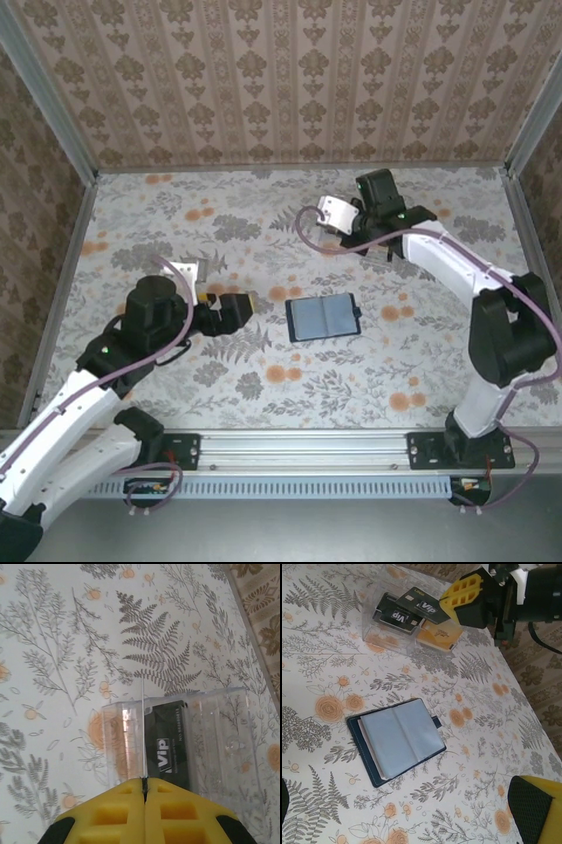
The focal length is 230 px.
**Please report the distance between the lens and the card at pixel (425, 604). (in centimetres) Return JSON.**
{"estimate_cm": 34.7}

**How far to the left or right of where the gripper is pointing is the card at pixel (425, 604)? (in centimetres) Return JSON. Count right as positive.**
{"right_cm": 4.6}

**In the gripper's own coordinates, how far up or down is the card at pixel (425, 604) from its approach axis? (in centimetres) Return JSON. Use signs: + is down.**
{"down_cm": -5.9}

